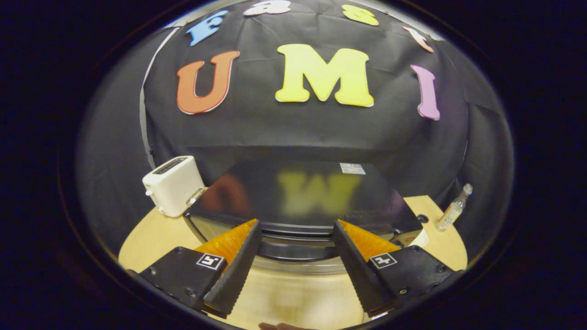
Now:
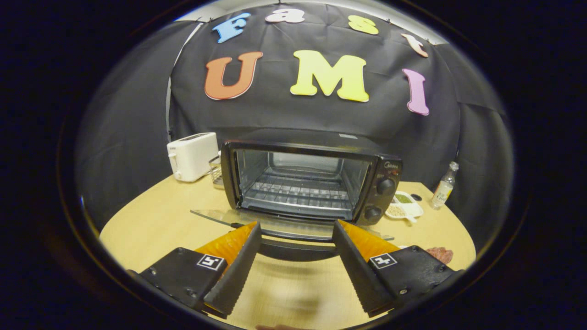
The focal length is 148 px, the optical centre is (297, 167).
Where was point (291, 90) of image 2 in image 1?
[277, 97]
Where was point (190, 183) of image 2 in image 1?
[176, 217]
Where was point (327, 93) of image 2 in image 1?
[323, 98]
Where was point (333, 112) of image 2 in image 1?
[330, 122]
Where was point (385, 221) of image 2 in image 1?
hidden
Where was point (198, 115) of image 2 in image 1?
[174, 134]
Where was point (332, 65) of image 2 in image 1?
[327, 61]
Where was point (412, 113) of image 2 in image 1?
[422, 119]
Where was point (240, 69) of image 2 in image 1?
[214, 74]
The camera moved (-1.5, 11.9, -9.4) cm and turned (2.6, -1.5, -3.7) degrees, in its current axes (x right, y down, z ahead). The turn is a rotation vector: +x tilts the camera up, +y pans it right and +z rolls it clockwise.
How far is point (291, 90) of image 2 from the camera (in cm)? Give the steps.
In image 1: (277, 97)
Lens distortion: too large to triangulate
Depth ~ 54.4 cm
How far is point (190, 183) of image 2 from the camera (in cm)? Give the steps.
In image 1: (176, 217)
Lens distortion: too large to triangulate
Depth ~ 42.7 cm
